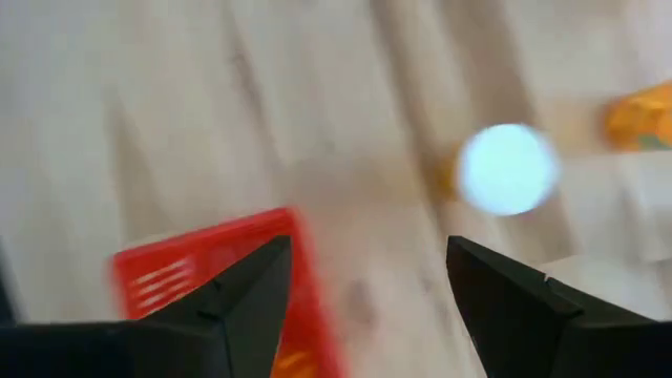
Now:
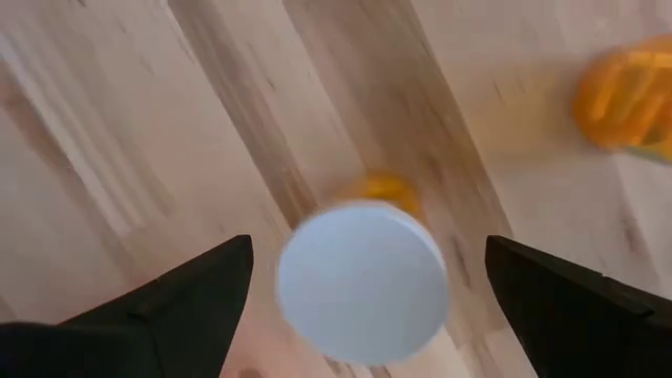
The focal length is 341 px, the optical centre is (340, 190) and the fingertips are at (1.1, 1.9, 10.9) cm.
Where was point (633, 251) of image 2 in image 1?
[626, 214]
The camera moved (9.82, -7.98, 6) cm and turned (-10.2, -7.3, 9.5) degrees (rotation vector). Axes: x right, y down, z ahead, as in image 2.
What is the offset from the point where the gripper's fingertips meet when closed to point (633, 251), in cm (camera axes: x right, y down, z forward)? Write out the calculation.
Match in image 1: (626, 214)
Lens distortion: small
Without the rotation = (626, 214) rotated by (10.2, 7.3, -9.5) degrees = (710, 94)
Shift in y = 94 - 251 = -157 px
Pixels from centre = 94 - 190 = -96 px
Depth = (focal length · move down - pixels from centre · move ahead) / shift = (341 · (-7.98) - (-96) · 6) / (-157) = (-2721.18 - (-576)) / (-157) = -2145.18 / (-157) = 13.7 cm
Right of the camera ≈ 12.0 cm
Down from the camera ≈ 2.5 cm
Offset = (right, down, depth) - fingertips = (12.0, 2.5, 13.7) - (1.1, 1.9, 10.9) = (10.9, 0.6, 2.8) cm
Would the fingertips close on that exact spot? no
